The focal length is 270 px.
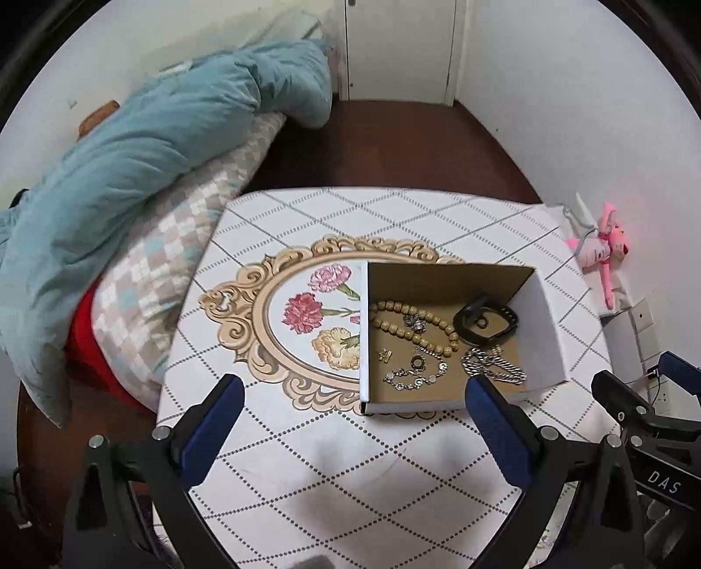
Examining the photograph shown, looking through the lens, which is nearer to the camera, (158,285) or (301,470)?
(301,470)

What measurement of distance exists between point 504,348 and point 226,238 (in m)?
0.380

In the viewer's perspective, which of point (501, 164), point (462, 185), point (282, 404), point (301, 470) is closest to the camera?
point (301, 470)

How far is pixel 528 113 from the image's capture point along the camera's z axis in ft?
2.816

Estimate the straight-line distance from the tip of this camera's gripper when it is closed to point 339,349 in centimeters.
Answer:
13.4

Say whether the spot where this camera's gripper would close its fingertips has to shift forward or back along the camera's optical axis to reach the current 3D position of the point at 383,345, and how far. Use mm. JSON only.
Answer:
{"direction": "forward", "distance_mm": 131}

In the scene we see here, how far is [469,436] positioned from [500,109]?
1678 millimetres

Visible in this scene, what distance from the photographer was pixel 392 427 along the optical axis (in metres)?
0.222

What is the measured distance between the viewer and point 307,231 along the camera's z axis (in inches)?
13.60

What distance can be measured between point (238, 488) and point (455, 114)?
234.0 centimetres

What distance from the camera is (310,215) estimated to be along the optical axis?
36.2 centimetres

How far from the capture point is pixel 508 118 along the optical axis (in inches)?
41.28

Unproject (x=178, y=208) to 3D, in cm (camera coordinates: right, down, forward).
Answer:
(-28.5, -14.6, 35.2)

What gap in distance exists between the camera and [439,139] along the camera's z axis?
4.444ft

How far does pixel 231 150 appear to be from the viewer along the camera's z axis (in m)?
0.467

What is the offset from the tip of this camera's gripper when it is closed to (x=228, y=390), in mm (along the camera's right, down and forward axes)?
(-49, 2, -37)

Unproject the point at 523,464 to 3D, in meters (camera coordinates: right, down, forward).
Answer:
(0.052, 0.051, 0.058)

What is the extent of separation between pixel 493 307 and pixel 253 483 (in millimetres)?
306

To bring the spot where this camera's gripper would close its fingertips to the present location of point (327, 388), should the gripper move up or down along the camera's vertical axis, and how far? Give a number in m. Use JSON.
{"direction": "down", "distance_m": 0.051}

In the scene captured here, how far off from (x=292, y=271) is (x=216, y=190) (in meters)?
0.245

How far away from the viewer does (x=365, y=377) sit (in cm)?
17.7

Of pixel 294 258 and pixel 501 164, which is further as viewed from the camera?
pixel 501 164

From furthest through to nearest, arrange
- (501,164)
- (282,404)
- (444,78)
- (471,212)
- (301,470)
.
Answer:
(444,78) > (501,164) > (471,212) > (282,404) > (301,470)

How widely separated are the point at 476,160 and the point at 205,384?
155.8cm

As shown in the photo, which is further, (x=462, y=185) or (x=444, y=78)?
(x=444, y=78)

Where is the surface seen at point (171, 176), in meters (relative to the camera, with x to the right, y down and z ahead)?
(-0.297, -0.198, 0.330)

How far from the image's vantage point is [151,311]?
27.9 cm
